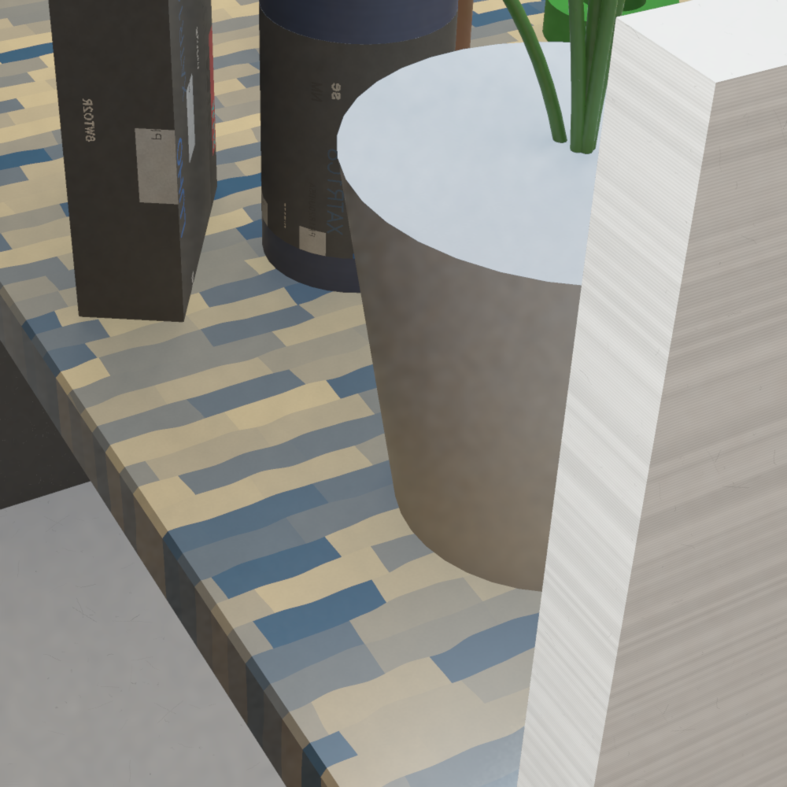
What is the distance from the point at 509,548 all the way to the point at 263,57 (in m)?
0.207

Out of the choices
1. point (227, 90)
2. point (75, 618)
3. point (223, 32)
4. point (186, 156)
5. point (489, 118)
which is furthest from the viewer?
point (75, 618)

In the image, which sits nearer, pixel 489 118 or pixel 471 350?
pixel 471 350

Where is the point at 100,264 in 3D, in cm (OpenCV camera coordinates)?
(-10.2, -4.5, 57.1)

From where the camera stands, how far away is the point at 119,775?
129.9cm

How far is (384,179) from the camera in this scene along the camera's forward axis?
430mm

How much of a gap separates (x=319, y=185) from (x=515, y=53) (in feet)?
0.363

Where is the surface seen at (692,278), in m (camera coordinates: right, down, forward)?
(0.039, -0.015, 0.211)

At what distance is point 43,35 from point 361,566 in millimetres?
386

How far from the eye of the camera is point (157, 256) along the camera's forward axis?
1.864 ft

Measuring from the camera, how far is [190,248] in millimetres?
590

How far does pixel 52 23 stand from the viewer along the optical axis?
0.517m

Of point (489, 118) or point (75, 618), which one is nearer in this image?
point (489, 118)

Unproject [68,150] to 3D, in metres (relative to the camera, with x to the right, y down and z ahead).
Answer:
(-0.108, -0.081, 0.544)

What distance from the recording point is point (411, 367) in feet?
1.456

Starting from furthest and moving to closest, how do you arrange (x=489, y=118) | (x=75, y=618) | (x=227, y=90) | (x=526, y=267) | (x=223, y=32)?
(x=75, y=618) > (x=223, y=32) > (x=227, y=90) > (x=489, y=118) > (x=526, y=267)

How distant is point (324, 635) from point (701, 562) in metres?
0.230

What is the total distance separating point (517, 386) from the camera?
0.423 m

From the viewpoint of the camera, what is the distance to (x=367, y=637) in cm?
46.6

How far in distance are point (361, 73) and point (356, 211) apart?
0.135 metres

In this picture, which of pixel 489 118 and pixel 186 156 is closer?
pixel 489 118

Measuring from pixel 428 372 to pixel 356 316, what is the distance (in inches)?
6.22

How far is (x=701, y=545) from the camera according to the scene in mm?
247
